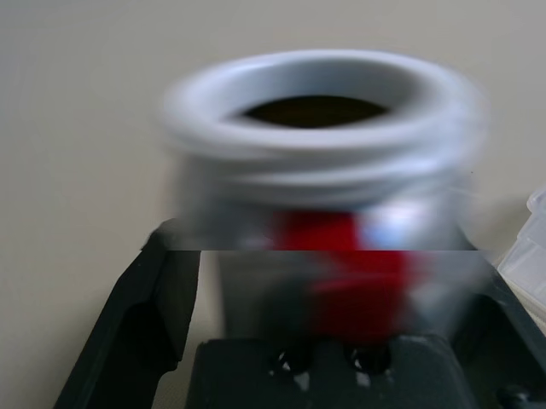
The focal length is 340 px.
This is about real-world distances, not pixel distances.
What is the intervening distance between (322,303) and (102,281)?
120 millimetres

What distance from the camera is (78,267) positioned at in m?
0.15

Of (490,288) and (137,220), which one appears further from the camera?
(137,220)

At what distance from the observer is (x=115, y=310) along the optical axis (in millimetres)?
74

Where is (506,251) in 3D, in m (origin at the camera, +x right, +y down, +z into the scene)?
(0.115, 0.023, 0.166)

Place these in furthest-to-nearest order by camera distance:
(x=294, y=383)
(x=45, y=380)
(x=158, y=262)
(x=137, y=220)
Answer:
(x=137, y=220)
(x=45, y=380)
(x=158, y=262)
(x=294, y=383)

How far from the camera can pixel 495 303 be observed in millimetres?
73

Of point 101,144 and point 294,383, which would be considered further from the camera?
point 101,144

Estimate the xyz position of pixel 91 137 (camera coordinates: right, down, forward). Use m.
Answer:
(-0.123, -0.046, 0.225)

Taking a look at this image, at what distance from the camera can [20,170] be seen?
0.20 metres

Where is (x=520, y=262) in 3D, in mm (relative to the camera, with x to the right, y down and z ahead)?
(120, 27, 162)

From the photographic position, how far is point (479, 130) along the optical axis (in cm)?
24.5

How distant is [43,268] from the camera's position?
0.499 ft

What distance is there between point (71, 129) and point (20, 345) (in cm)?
15.4

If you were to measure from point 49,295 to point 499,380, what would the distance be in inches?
6.36

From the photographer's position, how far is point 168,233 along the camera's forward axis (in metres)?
0.10

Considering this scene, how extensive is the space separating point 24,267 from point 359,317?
0.16m

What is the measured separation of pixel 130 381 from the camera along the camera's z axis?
2.87 inches

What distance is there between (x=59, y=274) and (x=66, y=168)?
80 millimetres

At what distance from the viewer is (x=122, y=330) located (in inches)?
2.84

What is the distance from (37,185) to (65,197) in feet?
0.07

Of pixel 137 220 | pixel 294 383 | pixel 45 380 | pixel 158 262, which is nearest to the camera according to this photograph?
pixel 294 383

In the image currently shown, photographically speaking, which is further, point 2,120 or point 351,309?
point 2,120
